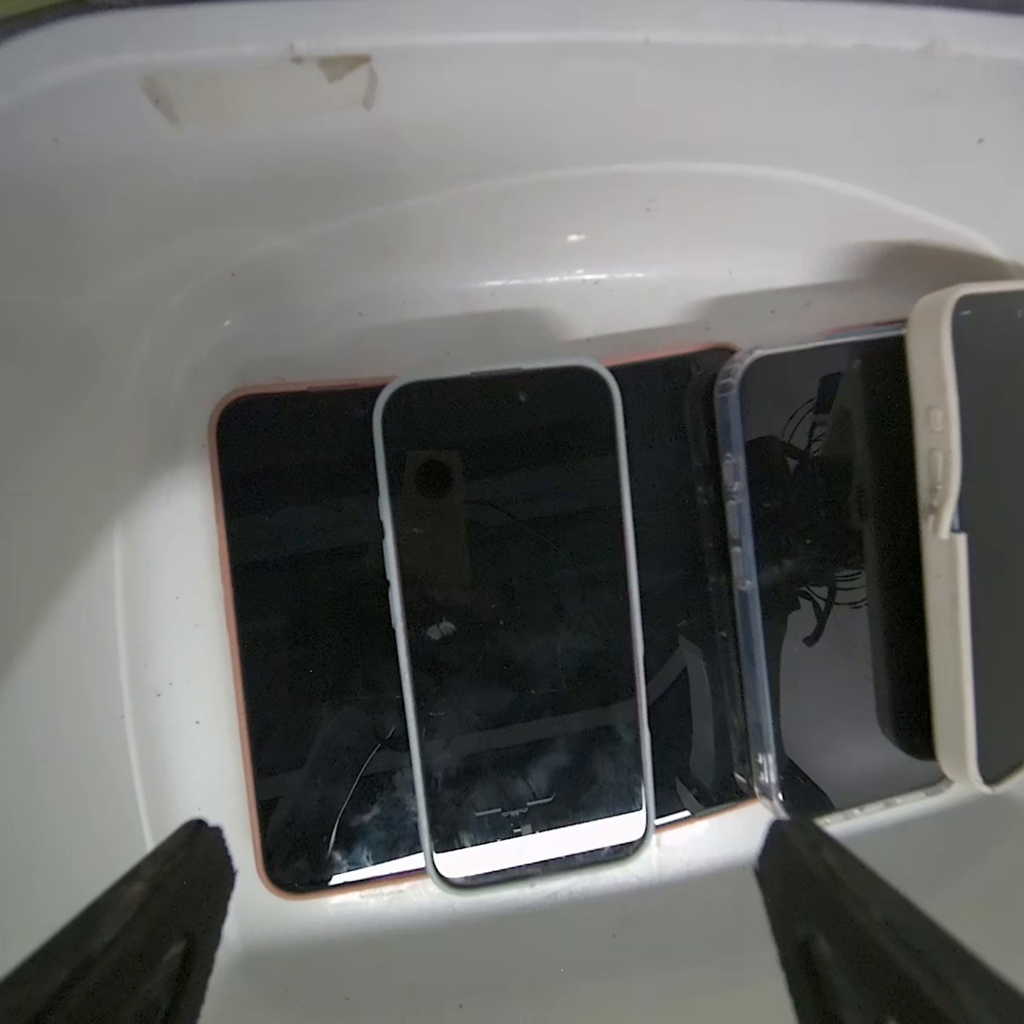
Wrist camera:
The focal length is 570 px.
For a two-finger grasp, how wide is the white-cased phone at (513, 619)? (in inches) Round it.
About 3 in.
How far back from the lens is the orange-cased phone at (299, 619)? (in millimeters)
About 167 mm.
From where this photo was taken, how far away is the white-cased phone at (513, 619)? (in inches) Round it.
About 7 in.
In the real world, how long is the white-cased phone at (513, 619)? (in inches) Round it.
About 6 in.
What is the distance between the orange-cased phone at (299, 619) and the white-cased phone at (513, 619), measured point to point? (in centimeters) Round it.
About 6 cm.
